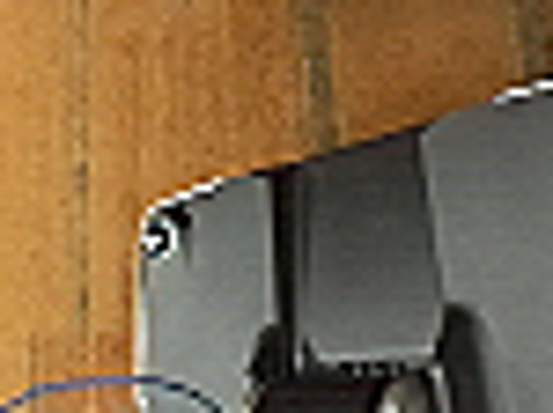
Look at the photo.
(1) Tell me which of the spot at (165, 77) and the spot at (364, 151) sits nearer to the lens. Return JSON.
Solution: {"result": "spot at (364, 151)"}
(2) Give the depth of the spot at (247, 33) relative to the camera. Use inches. Return JSON.
Solution: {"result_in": 45.3}
(3) Camera distance of the spot at (328, 47) (inches)? Return JSON.
Solution: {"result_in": 41.2}
(4) Could you work out the distance between the spot at (350, 210) and the spot at (247, 33) (inches)? Return JSON.
Solution: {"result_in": 20.7}
(5) For this photo, is the spot at (350, 210) or the spot at (549, 165) closer to the camera? Return JSON.
Solution: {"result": "spot at (549, 165)"}
(6) So how far away from us is the spot at (129, 136) in this picture (inches)? Return JSON.
Solution: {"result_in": 52.1}
